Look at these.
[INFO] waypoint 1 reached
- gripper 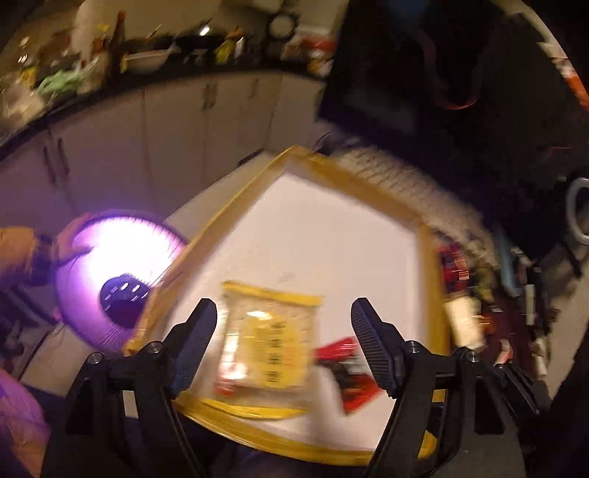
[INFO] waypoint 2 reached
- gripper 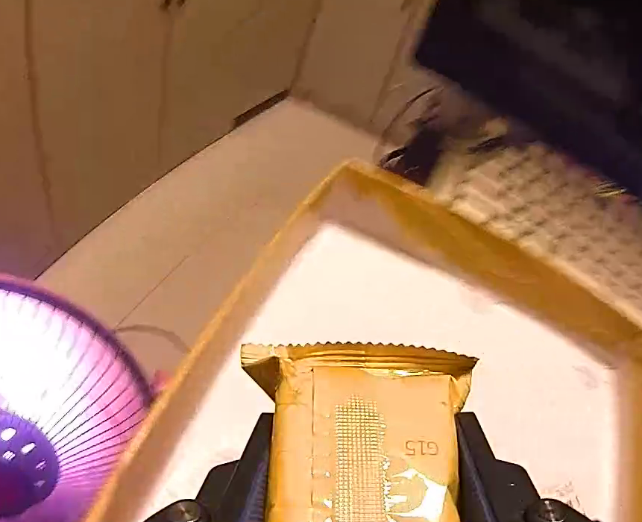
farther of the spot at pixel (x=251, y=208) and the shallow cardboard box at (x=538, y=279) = The spot at pixel (x=251, y=208).
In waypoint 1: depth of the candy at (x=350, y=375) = 0.14 m.
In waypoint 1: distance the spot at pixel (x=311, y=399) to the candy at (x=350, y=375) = 0.03 m.
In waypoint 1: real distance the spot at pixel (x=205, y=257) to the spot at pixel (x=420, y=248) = 0.27 m.
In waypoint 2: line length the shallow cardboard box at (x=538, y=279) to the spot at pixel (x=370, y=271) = 0.10 m.
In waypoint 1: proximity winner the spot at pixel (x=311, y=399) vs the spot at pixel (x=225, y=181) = The spot at pixel (x=311, y=399).
